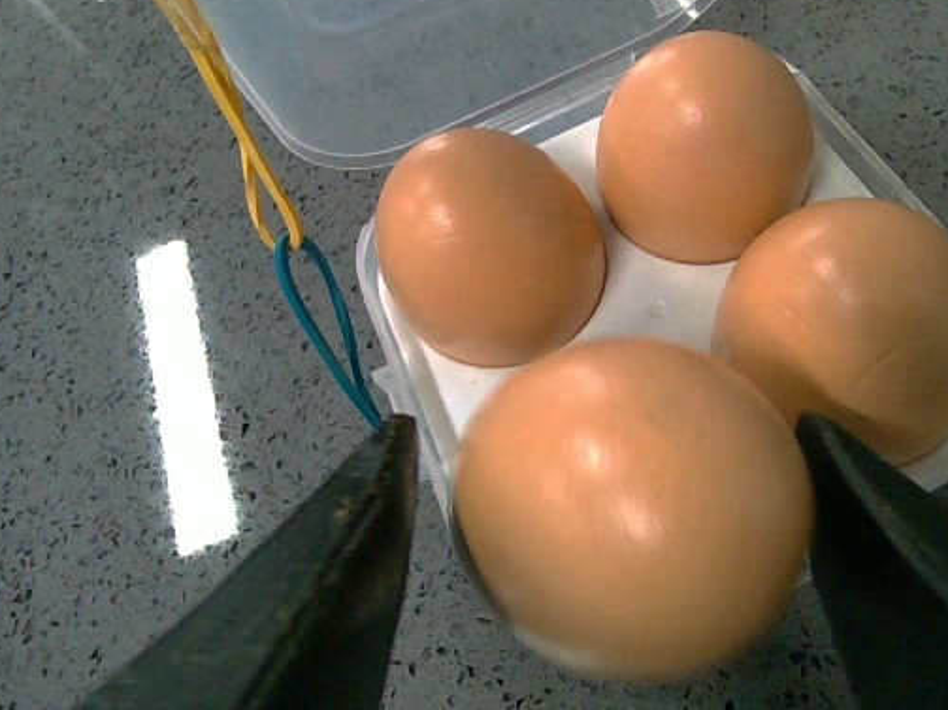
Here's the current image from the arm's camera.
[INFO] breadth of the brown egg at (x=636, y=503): 3.9 centimeters
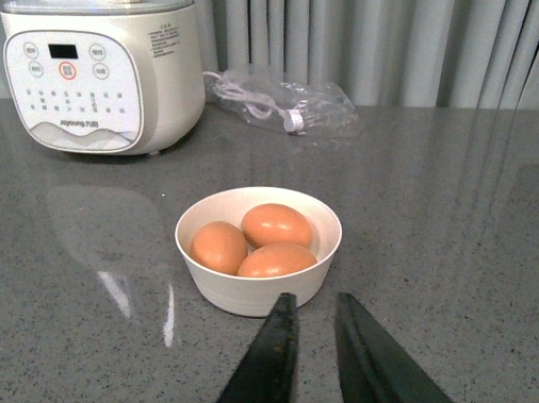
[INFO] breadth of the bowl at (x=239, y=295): 10.9 centimeters
